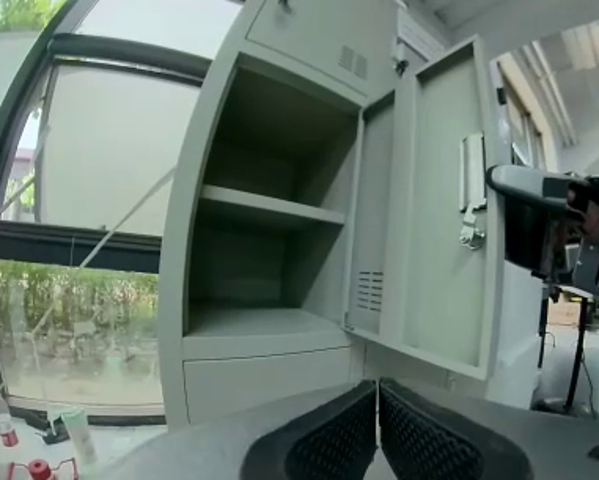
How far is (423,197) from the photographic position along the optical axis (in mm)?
269

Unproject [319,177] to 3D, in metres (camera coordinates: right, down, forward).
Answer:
(0.048, -0.159, 0.600)

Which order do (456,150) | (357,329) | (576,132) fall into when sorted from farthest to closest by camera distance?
(576,132) > (357,329) > (456,150)

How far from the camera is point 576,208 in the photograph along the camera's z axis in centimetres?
12.5

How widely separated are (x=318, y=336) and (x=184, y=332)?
191 mm

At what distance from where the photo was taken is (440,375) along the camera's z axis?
1.526 ft

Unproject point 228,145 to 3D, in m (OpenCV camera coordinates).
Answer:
(-0.209, -0.269, 0.689)

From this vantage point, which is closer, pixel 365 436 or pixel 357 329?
pixel 365 436

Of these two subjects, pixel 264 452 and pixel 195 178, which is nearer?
pixel 264 452

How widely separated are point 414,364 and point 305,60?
25.30 inches

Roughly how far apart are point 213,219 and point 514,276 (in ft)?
3.069

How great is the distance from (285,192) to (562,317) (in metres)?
4.590

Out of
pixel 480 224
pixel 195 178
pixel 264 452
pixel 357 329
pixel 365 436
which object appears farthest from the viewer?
pixel 357 329

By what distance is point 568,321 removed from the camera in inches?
81.29

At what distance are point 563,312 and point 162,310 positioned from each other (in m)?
4.812

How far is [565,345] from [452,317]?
343.0 centimetres

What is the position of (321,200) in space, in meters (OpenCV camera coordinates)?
(0.050, -0.094, 0.570)

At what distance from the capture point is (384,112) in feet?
1.263

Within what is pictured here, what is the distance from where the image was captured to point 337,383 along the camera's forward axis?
359mm

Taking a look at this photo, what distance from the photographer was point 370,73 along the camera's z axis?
1.455ft

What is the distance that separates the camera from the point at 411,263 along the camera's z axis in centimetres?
26.9

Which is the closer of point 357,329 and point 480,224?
point 480,224

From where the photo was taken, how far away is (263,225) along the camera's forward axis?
58.5cm
